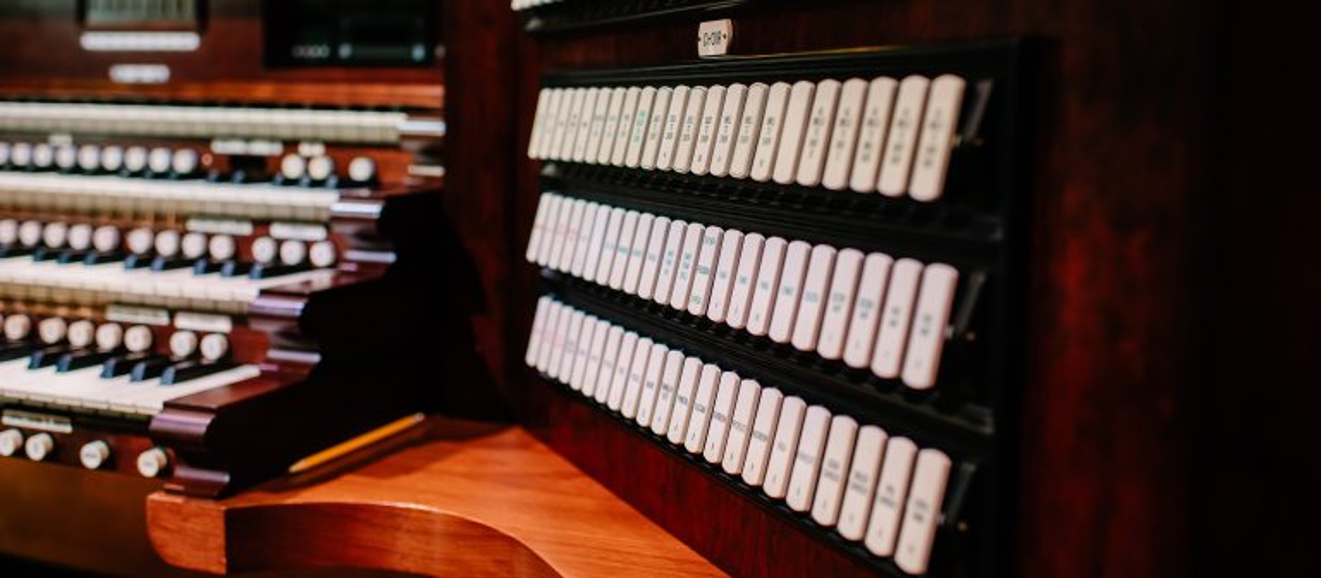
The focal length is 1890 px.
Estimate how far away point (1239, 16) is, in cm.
89.0
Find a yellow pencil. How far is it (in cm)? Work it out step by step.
Pixel: (356, 442)
Opposite edges: (289, 470), (425, 415)
Size in pixels = sqrt((425 - 289)^2 + (470 - 415)^2) = 147 px
Physical size: about 11.5 cm
Depth = focal length * physical size / size in pixels = 1890 * 11.5 / 147 = 147.9 cm
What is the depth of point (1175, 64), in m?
0.90
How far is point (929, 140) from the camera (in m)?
0.99
